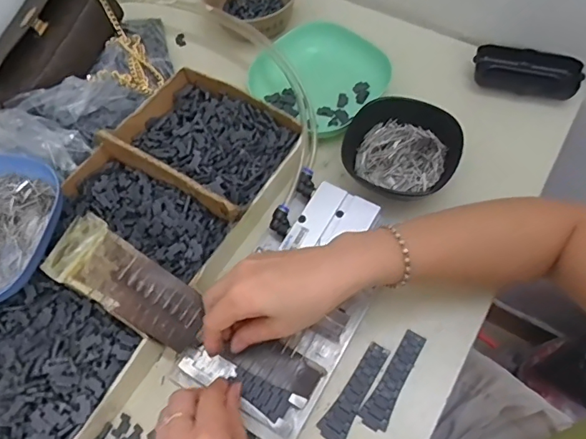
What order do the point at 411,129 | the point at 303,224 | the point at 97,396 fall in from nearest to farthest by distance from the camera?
1. the point at 97,396
2. the point at 303,224
3. the point at 411,129

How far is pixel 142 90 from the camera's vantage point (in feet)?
1.742

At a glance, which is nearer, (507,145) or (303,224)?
(303,224)

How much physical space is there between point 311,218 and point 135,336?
178 mm

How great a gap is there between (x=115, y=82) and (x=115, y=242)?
0.222 m

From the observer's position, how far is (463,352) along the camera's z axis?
403 millimetres

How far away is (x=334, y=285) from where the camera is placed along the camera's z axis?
34.6 cm

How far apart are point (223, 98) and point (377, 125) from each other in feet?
0.539

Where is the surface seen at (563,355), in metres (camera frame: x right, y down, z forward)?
(0.472, 0.238, 0.826)

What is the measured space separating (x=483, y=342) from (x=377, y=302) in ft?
2.680

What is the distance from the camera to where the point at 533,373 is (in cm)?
88.4

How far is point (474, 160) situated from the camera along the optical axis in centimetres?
56.8

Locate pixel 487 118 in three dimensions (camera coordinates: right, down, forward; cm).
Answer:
(21.6, -11.3, 52.9)

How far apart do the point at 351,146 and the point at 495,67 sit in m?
0.200

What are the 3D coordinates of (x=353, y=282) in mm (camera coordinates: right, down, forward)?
(44, 45, 346)

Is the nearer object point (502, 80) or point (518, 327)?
point (502, 80)

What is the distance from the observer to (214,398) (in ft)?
1.125

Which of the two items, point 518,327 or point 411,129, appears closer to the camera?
point 411,129

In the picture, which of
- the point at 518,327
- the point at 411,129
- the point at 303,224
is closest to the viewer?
the point at 303,224

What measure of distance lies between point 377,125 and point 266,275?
222 millimetres

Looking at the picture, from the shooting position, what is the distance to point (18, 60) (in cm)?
52.3

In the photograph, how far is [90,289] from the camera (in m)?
0.378

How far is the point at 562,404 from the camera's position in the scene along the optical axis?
32.20 inches
